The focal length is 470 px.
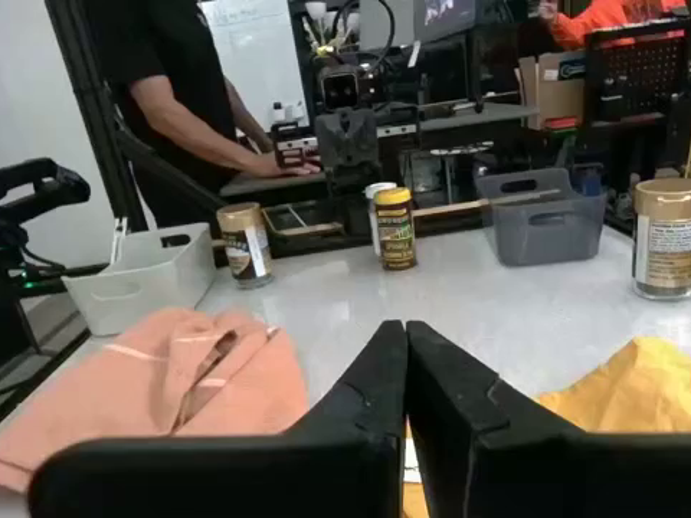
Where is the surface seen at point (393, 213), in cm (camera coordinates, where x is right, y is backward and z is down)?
(6.4, -60.9, -5.9)

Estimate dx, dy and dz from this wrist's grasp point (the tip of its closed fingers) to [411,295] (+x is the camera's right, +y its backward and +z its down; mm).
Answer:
(64, -448, 25)

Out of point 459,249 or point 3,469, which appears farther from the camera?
point 459,249

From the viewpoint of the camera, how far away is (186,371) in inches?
15.38

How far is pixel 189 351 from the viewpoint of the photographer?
0.42 metres

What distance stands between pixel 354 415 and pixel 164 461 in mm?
32

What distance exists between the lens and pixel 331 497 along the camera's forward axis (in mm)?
36

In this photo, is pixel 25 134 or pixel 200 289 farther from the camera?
pixel 25 134

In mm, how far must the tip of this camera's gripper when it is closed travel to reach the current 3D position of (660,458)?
76

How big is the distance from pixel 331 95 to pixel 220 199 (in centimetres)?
29.2

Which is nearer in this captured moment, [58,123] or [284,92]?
[58,123]

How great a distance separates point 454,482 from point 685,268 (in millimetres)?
478

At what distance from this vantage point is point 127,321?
1.886 feet

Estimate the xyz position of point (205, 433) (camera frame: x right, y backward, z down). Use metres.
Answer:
(-0.099, -0.333, 0.124)

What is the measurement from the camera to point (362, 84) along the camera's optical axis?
58.8 centimetres

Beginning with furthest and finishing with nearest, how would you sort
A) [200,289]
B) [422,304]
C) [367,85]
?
[200,289] → [367,85] → [422,304]

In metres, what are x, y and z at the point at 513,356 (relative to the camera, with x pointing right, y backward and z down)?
(0.149, -0.407, 0.086)

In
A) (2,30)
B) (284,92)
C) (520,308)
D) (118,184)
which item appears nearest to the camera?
(520,308)

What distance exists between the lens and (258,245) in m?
0.65

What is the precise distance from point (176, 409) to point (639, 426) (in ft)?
1.04

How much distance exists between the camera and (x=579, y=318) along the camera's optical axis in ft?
1.46

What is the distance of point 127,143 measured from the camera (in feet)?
2.34

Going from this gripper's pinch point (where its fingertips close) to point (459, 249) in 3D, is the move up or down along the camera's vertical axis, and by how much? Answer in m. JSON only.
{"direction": "up", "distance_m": 0.033}

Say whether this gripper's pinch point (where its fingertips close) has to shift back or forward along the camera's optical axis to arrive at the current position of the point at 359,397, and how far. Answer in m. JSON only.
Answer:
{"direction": "back", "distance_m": 0.040}

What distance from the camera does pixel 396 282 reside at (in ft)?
1.97

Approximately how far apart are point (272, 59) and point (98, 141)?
278.9 cm

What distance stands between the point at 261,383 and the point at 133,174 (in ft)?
1.63
